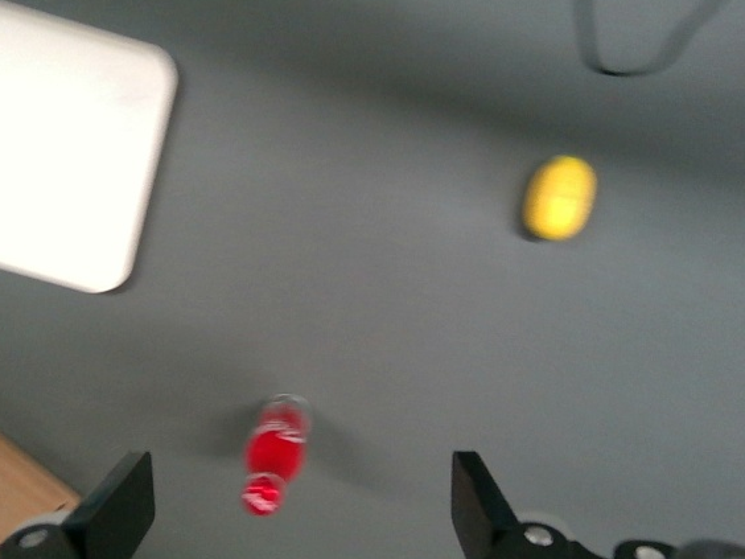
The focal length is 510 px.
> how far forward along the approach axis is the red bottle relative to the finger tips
Close to 30.7 cm.
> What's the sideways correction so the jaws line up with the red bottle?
I'd say 3.8 cm left.
